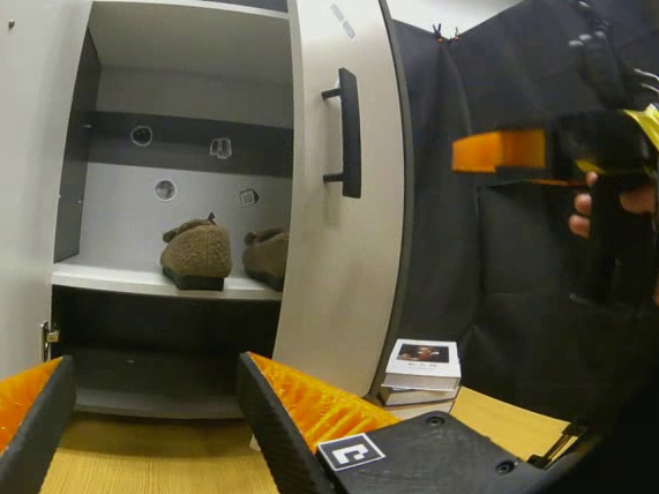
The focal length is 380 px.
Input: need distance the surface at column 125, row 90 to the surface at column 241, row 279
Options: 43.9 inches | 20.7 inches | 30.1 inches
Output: 20.7 inches
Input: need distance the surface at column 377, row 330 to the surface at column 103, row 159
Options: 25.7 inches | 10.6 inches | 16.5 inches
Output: 25.7 inches
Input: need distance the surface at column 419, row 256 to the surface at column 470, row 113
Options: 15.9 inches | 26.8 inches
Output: 26.8 inches
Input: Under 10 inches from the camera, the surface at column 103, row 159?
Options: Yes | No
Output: No
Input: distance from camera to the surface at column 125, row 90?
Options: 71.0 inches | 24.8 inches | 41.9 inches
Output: 24.8 inches
